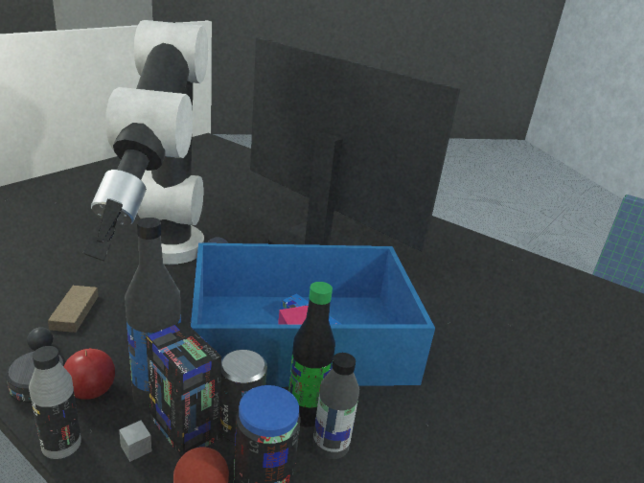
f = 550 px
(1) How far back from the lens is the bottle near (149, 305) (centimeters)?
Solution: About 72.3 centimetres.
(2) The point at (256, 429) is how far from the ball near (39, 338) (centimeters)?
Solution: ~46.3 centimetres
(3) Say the depth of the jar near (266, 436). Measure in centimeters.
Solution: Roughly 63.0 centimetres.
(4) The ball near (39, 338) closer than 35 centimetres to the lens?
Solution: no
(5) Is it the point at (367, 113) or the block near (135, 440) that's closer to the camera?
Solution: The block near (135, 440) is nearer the lens.
(6) How far off is the point at (261, 158) from whoever took this picture (centimeters)?
Solution: Around 135.1 centimetres.
(7) Checking: how far is the block near (135, 440) from the jar near (266, 436) (centimeters)?
Solution: roughly 21.4 centimetres
